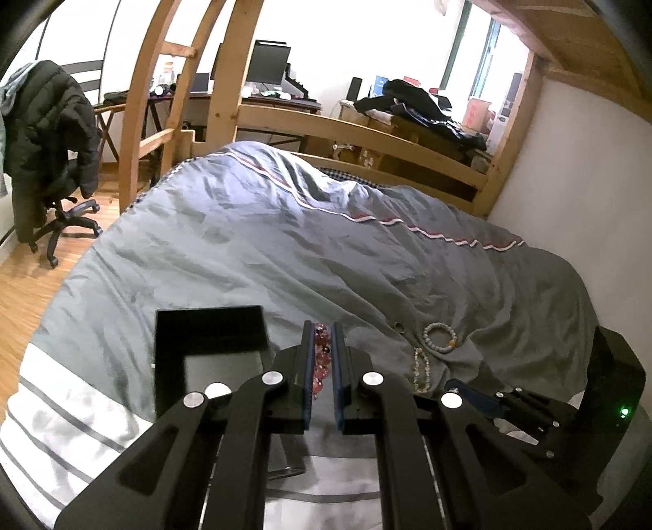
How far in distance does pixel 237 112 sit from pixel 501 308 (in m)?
0.908

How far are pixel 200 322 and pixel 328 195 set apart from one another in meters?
0.458

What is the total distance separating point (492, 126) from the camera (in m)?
0.894

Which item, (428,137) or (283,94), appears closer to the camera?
(428,137)

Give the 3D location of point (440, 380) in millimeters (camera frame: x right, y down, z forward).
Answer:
(165, 155, 304)

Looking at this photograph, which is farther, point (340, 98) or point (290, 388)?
point (340, 98)

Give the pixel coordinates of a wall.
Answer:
(571,163)

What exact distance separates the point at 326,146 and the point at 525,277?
5.088 ft

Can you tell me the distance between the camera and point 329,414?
0.247 m

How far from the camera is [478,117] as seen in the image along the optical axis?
3.132 feet

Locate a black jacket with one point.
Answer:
(49, 135)

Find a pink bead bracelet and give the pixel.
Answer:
(322,359)

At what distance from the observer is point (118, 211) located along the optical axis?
1.212m

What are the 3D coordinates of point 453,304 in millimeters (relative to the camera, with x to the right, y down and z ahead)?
(249, 63, 434)

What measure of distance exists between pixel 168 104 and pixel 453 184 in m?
2.027

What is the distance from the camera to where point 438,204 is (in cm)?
68.2

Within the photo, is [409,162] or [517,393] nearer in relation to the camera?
[517,393]

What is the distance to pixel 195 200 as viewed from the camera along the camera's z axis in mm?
375

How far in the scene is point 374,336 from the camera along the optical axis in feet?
1.148

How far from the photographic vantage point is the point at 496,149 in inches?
31.18
